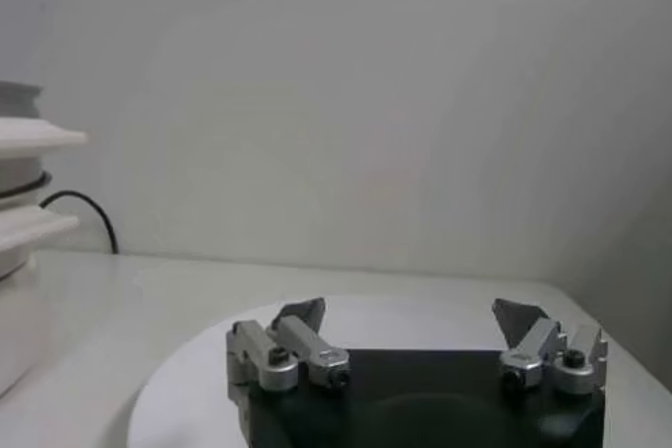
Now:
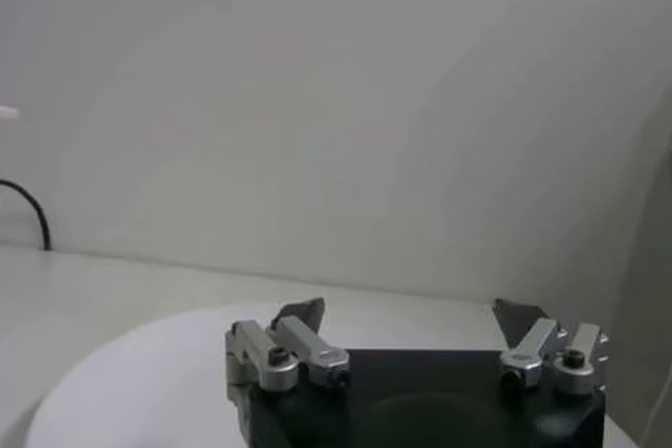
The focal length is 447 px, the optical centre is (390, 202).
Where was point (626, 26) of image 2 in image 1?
out of view
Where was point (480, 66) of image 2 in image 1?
[521, 42]
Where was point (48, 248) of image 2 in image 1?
[115, 251]
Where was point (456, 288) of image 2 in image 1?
[507, 271]
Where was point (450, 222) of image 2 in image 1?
[498, 205]
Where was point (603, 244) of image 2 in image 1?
[661, 219]
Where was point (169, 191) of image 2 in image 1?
[220, 191]
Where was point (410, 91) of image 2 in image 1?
[448, 75]
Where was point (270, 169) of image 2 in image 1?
[314, 164]
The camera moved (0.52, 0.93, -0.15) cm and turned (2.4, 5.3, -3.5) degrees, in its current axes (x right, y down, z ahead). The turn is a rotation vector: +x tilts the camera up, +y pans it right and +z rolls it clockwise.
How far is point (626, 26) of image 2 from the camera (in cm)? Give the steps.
In image 1: out of view, so can't triangulate
Depth: about 61.8 cm
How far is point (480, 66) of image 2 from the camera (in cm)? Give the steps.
In image 1: (521, 42)
Lens distortion: small
With the camera's turn undone = (521, 42) rotated by (-2.4, -5.3, 3.5) degrees = (484, 73)
Disparity in y = 73 - 66 = 7 px, too small to triangulate
Depth: about 60.8 cm
